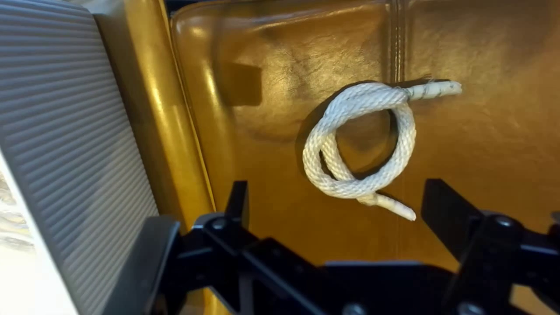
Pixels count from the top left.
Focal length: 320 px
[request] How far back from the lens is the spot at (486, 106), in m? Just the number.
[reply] 0.336
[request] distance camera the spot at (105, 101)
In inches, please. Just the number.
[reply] 11.8
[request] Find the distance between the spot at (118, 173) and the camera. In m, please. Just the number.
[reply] 0.305
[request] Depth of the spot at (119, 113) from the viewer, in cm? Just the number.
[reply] 32.3
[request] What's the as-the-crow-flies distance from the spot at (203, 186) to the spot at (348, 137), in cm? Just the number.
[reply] 17.1
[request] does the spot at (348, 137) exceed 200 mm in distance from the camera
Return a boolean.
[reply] True
